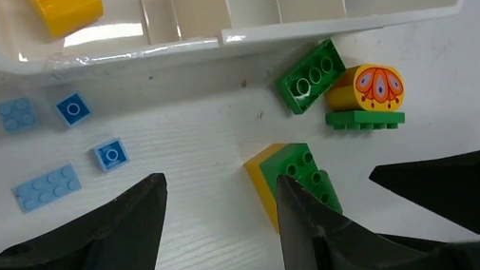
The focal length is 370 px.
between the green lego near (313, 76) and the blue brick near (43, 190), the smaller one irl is the blue brick.
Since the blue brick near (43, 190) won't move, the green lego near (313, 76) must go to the left in the image to meet it.
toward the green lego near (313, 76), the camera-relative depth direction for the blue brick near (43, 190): farther
